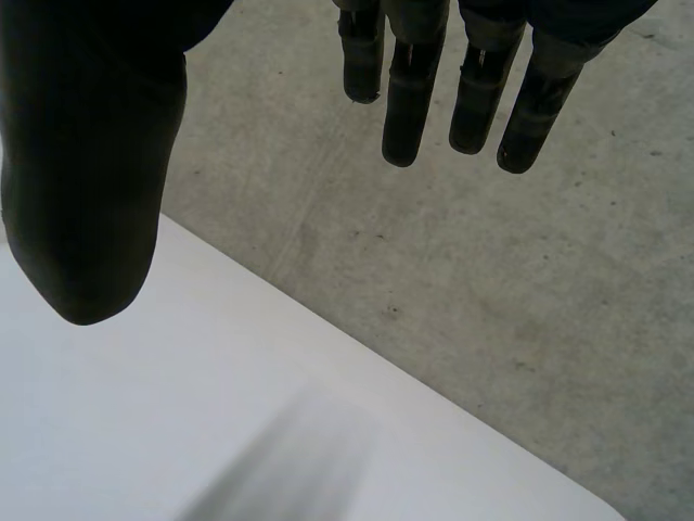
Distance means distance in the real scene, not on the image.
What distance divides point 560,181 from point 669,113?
15.0cm

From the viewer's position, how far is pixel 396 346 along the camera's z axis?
27.17 inches

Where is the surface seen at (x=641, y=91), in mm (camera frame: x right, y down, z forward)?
(387, -214, 549)

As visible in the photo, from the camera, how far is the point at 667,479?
0.59 metres

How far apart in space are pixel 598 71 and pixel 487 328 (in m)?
0.38

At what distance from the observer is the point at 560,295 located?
607 mm

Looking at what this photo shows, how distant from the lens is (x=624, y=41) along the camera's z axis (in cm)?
54.8

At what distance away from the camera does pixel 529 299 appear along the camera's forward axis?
24.40 inches

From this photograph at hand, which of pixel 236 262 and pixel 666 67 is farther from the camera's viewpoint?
pixel 236 262

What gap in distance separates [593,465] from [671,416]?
126 millimetres

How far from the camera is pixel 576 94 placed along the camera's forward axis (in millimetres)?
571

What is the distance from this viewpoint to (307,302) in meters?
0.73

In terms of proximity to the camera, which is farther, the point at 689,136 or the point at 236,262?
the point at 236,262

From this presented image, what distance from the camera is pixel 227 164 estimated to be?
0.74 meters

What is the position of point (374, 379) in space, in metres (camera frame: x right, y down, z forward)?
(0.046, 0.179, 0.626)

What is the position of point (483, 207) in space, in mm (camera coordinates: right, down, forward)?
(205, -72, 624)

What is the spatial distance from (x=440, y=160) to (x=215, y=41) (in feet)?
1.43

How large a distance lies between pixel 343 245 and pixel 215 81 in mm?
360

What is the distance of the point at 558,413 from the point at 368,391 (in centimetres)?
29.0

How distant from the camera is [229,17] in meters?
0.71
